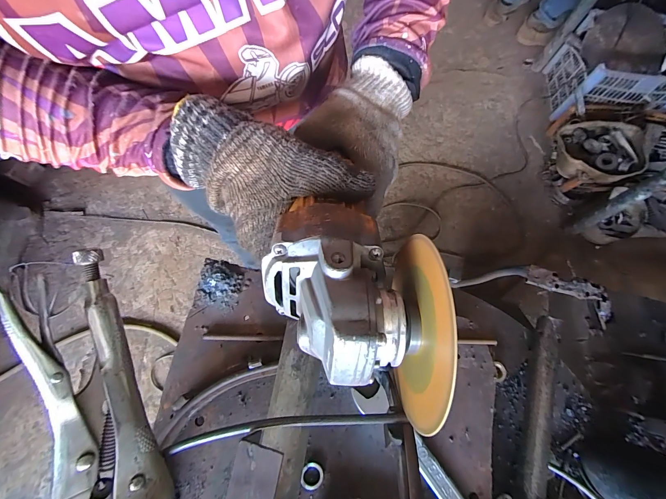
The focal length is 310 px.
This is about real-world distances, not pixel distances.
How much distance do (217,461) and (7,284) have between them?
1391 mm

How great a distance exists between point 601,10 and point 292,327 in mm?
1715

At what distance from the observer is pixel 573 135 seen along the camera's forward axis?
1.183 m

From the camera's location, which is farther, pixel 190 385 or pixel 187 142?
pixel 190 385

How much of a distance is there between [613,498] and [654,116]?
1618mm

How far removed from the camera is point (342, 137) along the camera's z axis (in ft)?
0.857

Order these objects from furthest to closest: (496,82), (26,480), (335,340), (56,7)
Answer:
(496,82) > (26,480) > (56,7) > (335,340)

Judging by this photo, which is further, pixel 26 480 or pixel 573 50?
pixel 573 50

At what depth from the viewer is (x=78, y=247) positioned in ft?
3.979

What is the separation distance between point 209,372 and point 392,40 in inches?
12.77

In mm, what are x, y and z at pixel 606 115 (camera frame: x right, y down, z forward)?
(1072, -524, 1207)

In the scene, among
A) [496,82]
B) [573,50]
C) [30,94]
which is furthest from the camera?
[496,82]

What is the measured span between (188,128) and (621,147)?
4.818 ft

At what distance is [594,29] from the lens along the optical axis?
1.217 m

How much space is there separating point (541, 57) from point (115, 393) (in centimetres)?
186.9

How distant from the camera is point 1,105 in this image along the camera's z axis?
0.693 feet

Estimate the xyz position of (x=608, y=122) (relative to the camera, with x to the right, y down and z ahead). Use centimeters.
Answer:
(102.6, -47.3, 114.7)

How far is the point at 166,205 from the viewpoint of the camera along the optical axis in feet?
4.119

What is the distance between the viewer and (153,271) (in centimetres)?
116.8

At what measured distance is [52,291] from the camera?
3.663 ft

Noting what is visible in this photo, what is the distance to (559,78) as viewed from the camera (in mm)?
1335

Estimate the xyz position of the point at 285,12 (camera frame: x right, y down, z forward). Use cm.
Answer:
(-3.6, -17.7, 23.0)

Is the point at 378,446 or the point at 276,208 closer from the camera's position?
the point at 276,208
